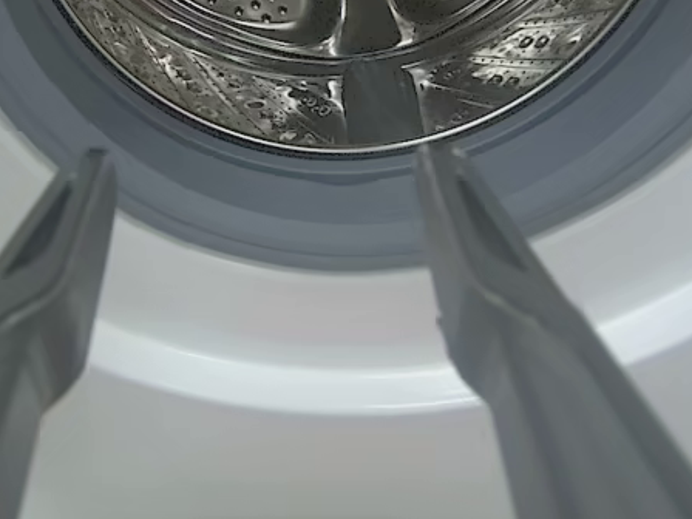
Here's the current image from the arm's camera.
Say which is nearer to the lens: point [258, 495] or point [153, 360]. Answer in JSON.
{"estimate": "point [153, 360]"}

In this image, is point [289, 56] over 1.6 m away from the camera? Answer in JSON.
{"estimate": false}

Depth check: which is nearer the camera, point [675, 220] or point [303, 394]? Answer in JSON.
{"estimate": "point [675, 220]"}

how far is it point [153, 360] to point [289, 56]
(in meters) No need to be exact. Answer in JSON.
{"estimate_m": 0.40}

